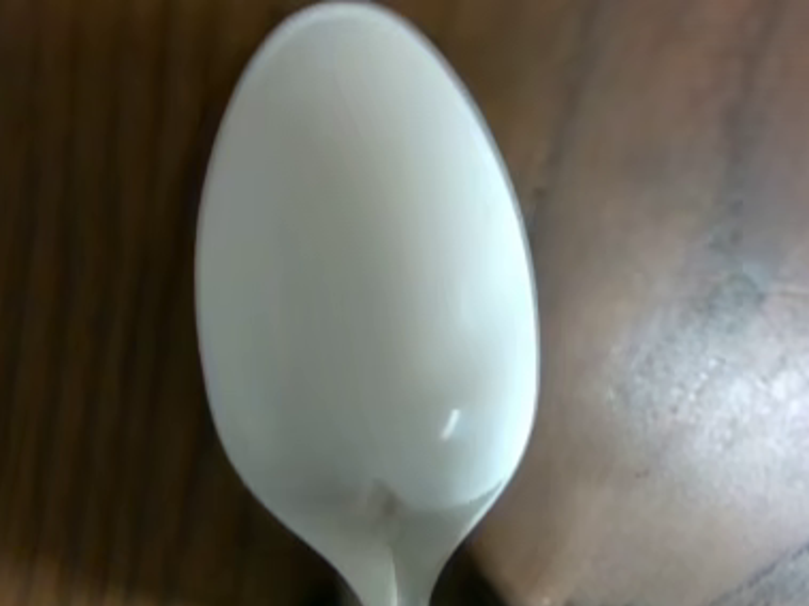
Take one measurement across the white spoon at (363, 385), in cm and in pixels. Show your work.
Physical span ≈ 3.6 cm
Opposite edges: (208, 385), (536, 385)
Span in pixels = 536 - 208 = 328 px
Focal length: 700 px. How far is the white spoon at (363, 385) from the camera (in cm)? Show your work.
Distance = focal length · physical span / span in pixels = 700 · 3.6 / 328 = 7.7 cm
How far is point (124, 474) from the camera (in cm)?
8.8
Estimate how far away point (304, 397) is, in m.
0.08
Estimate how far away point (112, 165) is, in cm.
7.3
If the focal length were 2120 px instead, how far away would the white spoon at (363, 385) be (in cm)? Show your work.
Distance = focal length · physical span / span in pixels = 2120 · 3.6 / 328 = 23.3 cm
